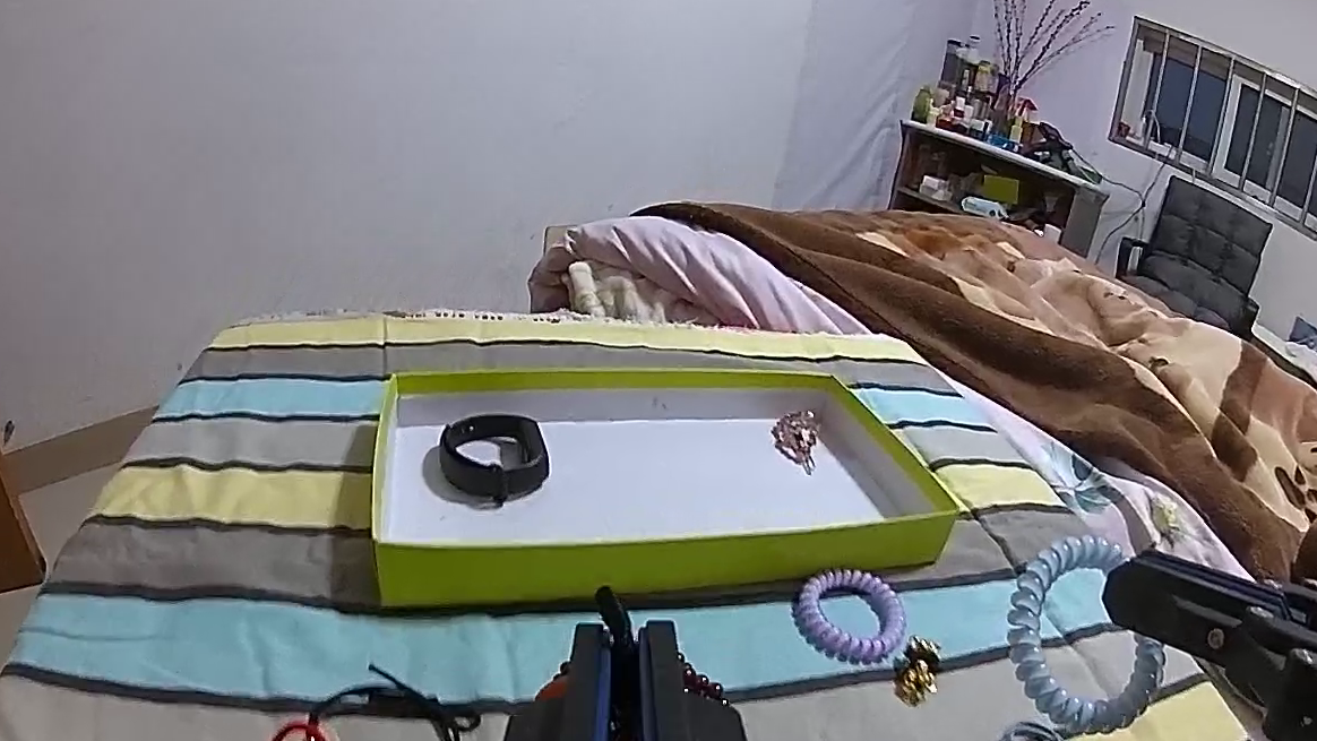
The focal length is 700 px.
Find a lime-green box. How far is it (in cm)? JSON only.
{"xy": [627, 554], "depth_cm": 27.7}
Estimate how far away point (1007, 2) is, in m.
1.95
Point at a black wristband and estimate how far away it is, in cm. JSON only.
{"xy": [482, 477], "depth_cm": 32.9}
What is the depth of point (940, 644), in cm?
28.7
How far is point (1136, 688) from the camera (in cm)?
13.5
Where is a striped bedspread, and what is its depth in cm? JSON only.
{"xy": [212, 601], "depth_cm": 25.1}
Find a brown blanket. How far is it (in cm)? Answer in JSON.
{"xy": [1154, 391], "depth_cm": 67.0}
